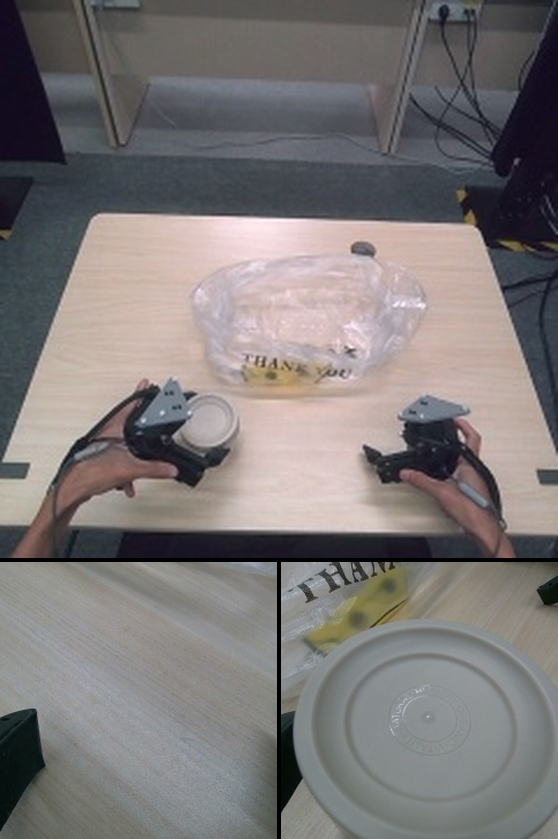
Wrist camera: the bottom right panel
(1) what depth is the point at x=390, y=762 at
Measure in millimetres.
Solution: 70 millimetres.
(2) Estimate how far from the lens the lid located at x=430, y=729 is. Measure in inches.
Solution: 3.0 inches.
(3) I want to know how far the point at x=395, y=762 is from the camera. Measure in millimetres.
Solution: 70 millimetres.
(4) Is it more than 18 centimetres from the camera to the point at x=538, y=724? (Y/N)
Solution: N.
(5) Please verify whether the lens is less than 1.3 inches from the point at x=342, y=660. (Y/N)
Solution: N.
